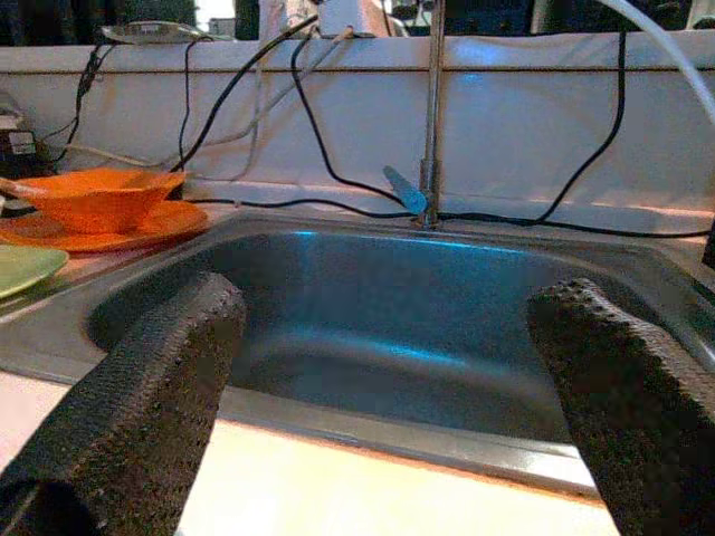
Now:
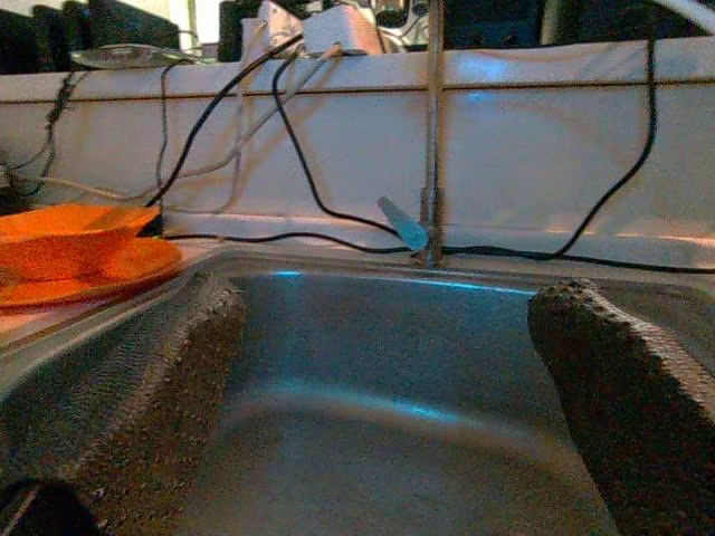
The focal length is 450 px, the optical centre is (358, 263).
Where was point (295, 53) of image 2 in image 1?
[309, 34]
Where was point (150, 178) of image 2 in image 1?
[171, 146]
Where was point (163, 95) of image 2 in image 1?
[186, 69]
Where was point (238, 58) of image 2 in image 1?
[256, 37]
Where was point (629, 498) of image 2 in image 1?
on the gripper
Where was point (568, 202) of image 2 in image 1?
[549, 174]
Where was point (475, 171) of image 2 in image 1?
[469, 145]
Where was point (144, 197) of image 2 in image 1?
[166, 164]
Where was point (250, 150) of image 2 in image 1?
[267, 122]
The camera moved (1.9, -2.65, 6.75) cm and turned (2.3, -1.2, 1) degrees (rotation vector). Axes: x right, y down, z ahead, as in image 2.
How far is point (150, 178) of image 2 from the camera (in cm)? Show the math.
Same point in image 1: (171, 146)
Lens distortion: small
Without the rotation = (171, 146) rotated by (-2.3, 1.2, -1) degrees = (182, 169)
Parallax in x = 182 - 150 = 32 px
Pixels from centre = 182 - 358 = -176 px
Depth = (focal length * move right - pixels from centre * move ahead) / parallax = (450 * 1.9 - (-176) * 6.75) / 32 = (855 - (-1188)) / 32 = 2043 / 32 = 63.8 cm
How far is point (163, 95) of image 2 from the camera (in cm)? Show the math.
Same point in image 1: (186, 69)
Lens distortion: small
Without the rotation = (186, 69) rotated by (-2.3, 1.2, -1) degrees = (196, 94)
Parallax in x = 196 - 163 = 33 px
Pixels from centre = 196 - 358 = -162 px
Depth = (focal length * move right - pixels from centre * move ahead) / parallax = (450 * 1.9 - (-162) * 6.75) / 33 = (855 - (-1093.5)) / 33 = 1948.5 / 33 = 59.0 cm
